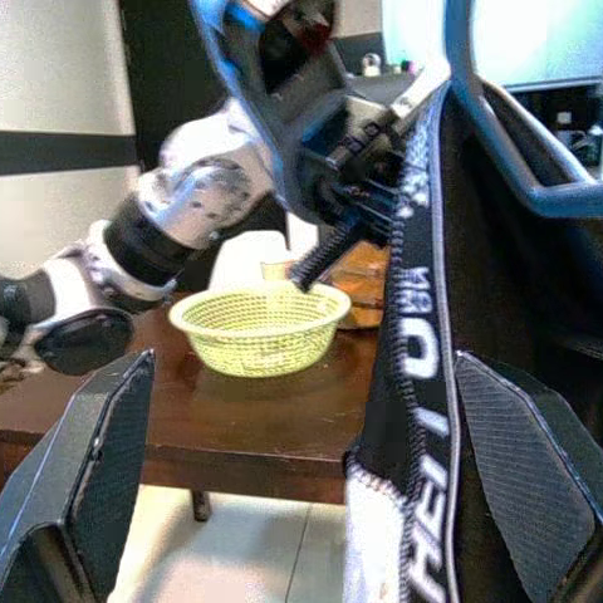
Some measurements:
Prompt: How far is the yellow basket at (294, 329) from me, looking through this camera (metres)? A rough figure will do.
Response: About 0.77 metres

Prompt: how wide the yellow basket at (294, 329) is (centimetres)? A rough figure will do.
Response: About 24 centimetres

